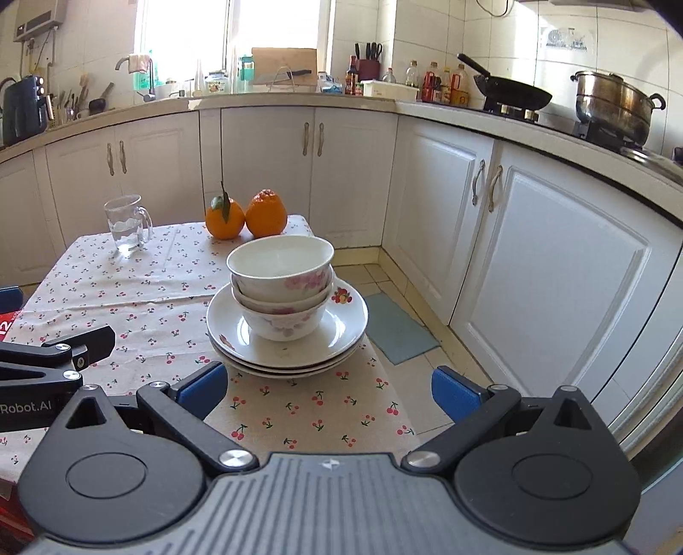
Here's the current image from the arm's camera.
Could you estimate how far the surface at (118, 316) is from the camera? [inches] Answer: 15.0 in
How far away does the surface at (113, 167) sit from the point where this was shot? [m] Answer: 1.018 m
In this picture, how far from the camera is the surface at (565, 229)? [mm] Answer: 578 mm
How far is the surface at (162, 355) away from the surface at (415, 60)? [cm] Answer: 167.4 cm
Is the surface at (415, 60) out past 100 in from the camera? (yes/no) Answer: no
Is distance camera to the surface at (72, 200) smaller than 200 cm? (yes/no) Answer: yes
